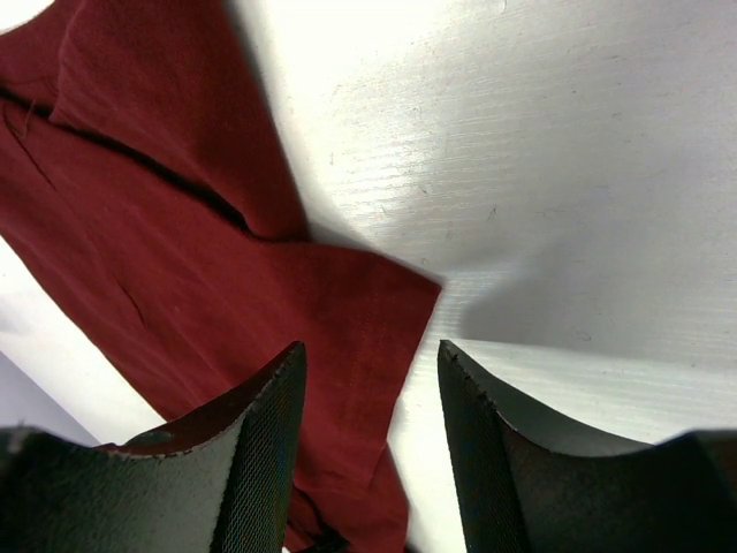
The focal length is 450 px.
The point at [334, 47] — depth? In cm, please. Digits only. 10.9
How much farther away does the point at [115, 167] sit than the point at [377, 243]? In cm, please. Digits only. 2.8
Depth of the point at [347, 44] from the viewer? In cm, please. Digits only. 10.7
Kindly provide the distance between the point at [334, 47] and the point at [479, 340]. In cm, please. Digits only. 9.8
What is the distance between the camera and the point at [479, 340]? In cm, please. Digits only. 15.1
